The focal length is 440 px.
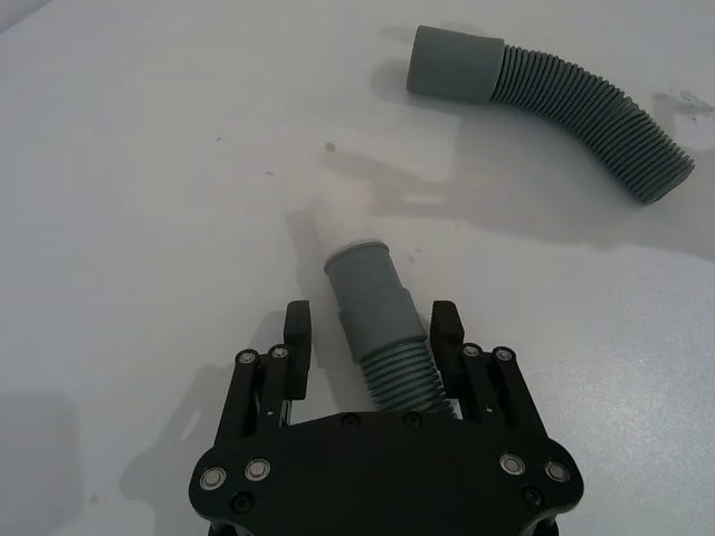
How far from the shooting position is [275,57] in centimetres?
21.8

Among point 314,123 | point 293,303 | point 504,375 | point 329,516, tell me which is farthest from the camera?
point 314,123

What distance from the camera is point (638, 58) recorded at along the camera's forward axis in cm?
23.5

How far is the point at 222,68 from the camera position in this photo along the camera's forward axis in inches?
8.38

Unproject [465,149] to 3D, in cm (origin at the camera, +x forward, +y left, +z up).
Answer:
(20.5, -5.1, 5.6)

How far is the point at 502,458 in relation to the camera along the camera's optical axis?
0.095m

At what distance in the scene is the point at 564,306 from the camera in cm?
17.9

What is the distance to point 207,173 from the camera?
0.190 meters

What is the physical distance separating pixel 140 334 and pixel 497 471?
133 mm

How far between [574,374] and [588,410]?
0.53 inches

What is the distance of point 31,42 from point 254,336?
184 millimetres

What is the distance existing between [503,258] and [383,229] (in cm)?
5.2

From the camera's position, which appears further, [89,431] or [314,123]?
[314,123]

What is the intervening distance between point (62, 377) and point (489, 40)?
221 mm

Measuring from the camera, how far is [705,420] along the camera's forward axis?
0.165m

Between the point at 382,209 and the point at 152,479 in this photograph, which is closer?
the point at 152,479

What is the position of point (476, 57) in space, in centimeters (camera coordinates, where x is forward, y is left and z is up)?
(19.5, -5.4, 9.5)

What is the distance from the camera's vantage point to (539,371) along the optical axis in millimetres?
167

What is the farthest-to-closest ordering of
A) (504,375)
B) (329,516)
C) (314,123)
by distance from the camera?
(314,123) → (504,375) → (329,516)

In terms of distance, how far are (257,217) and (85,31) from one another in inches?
5.37

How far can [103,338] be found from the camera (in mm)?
162

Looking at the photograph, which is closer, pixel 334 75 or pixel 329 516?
pixel 329 516

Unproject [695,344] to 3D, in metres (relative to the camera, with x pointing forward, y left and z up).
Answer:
(0.176, -0.137, -0.030)
